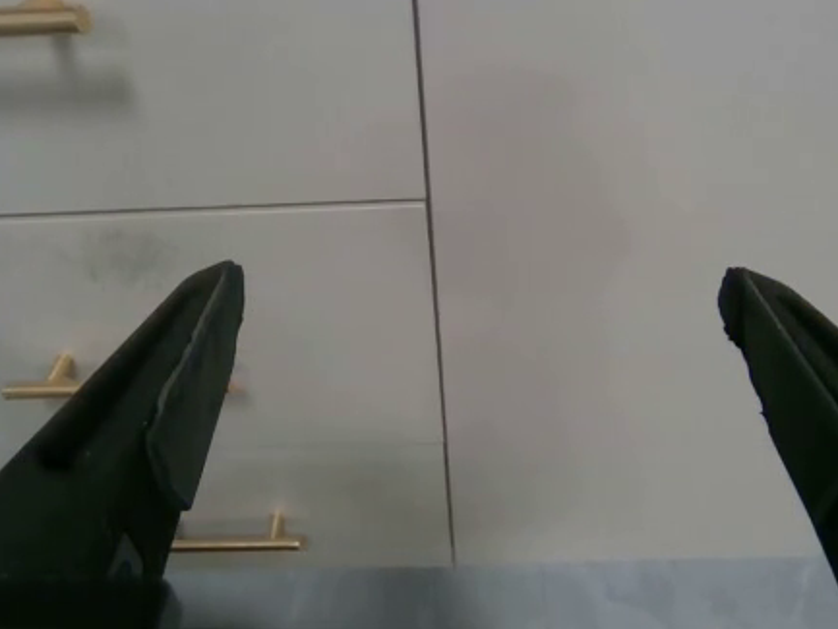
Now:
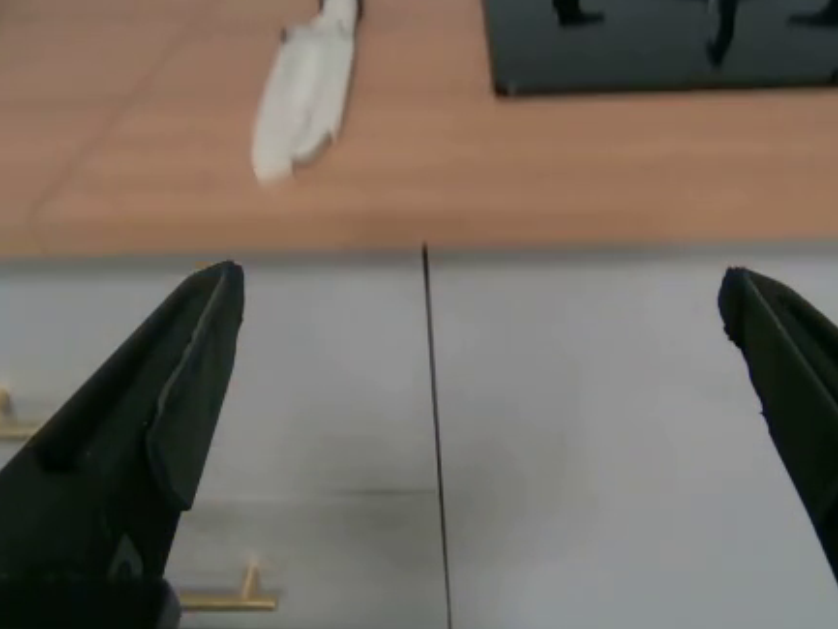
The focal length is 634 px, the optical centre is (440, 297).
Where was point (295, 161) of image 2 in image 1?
out of view
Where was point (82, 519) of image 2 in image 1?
on the gripper
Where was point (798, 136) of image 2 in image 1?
out of view
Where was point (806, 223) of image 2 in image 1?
out of view
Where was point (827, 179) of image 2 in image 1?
out of view
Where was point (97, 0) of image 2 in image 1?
out of view
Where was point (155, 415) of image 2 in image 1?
on the gripper
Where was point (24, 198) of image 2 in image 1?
out of view
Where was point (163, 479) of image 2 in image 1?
on the gripper
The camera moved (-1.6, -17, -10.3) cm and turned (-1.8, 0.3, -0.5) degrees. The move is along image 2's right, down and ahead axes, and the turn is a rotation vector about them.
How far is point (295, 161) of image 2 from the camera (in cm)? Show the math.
Same point in image 1: out of view, so can't triangulate
Depth ≈ 28.4 cm
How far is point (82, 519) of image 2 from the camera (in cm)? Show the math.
Same point in image 1: it moves with the camera, so can't triangulate
Depth ≈ 6.8 cm
